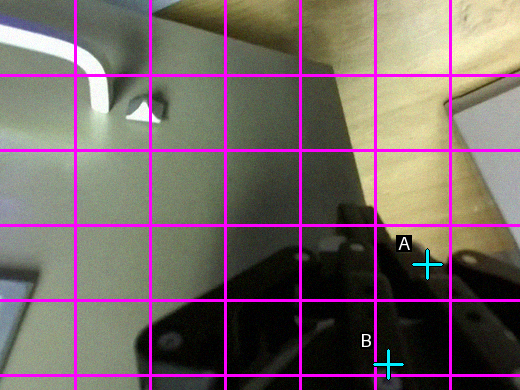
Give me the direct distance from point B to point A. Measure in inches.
2.1 in.
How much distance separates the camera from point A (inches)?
4.6 in.
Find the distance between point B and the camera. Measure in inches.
2.8 in.
